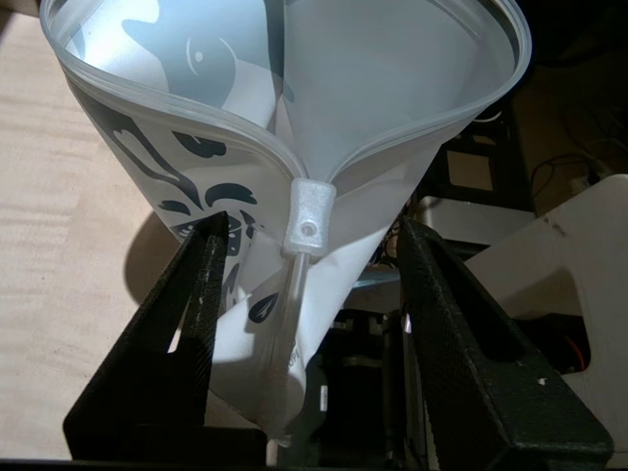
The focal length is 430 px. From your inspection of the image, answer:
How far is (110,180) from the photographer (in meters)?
0.24

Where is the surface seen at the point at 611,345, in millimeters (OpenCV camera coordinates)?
(154, 57, 232)

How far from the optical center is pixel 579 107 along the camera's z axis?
5.703 feet

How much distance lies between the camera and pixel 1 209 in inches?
8.45

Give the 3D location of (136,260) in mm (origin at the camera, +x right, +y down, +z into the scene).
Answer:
(-98, 14, 226)

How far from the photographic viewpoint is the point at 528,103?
1.67m

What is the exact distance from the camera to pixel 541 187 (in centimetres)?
147.2

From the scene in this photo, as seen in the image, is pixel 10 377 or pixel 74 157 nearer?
pixel 10 377

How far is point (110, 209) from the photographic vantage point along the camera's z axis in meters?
0.23

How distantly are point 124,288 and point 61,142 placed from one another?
10.0 centimetres

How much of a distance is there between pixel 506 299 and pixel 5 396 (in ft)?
1.03

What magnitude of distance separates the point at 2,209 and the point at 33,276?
0.04 meters

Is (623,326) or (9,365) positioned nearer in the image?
(9,365)

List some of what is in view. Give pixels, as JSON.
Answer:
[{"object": "white zip slider", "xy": [309, 226]}]

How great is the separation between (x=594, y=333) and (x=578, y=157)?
63.13 inches

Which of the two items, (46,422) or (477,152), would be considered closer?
(46,422)

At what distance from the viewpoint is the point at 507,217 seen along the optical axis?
0.50 m

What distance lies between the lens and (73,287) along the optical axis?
21.0 centimetres
